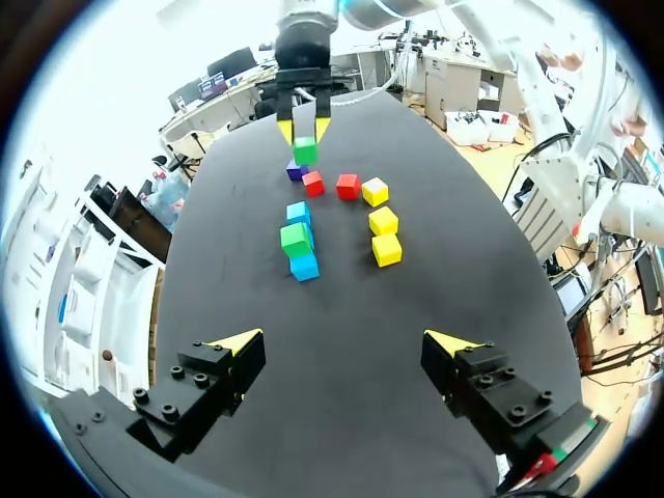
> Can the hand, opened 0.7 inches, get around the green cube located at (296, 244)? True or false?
false
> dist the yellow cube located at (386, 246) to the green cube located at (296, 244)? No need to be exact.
approximately 4 inches
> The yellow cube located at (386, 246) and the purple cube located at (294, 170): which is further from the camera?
the purple cube
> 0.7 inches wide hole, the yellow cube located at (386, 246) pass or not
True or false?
false
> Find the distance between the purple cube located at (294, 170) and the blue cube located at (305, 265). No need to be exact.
approximately 8 inches
